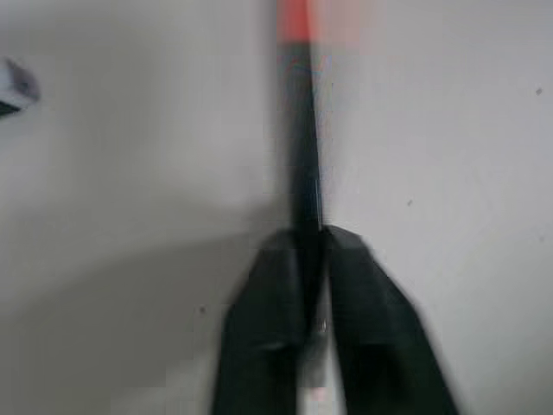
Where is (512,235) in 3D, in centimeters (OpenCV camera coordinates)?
(7.7, 0.9, 11.0)

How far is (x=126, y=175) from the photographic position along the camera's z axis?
104 mm

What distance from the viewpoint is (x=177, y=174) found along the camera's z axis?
0.343ft

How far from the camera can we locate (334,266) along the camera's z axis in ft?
0.250

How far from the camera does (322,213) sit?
102mm

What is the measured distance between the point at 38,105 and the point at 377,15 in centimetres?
11.1

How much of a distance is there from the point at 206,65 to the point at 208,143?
0.082 ft

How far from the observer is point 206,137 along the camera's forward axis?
0.105 meters

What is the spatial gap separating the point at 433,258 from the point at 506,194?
1.29 inches

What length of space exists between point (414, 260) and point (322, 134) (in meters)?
0.049

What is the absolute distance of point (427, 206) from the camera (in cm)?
10.9

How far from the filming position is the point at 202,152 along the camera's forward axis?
0.344ft

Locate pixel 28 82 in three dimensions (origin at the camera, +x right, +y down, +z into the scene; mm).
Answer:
(-77, -39, 103)

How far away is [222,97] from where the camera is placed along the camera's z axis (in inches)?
4.14

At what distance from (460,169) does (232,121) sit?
7.5cm

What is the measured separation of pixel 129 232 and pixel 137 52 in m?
0.057

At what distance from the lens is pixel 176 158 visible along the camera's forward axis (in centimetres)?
10.5

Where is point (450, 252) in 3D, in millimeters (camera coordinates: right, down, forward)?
(56, 14, 109)
